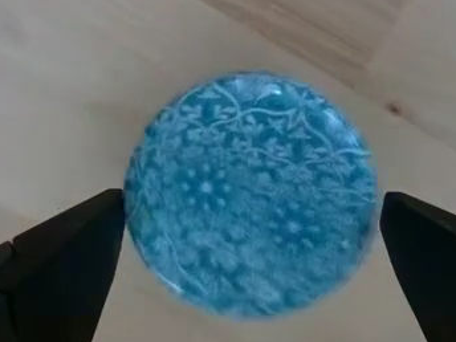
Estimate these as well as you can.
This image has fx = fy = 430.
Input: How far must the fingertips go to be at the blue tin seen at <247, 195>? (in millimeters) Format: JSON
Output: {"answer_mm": 7}
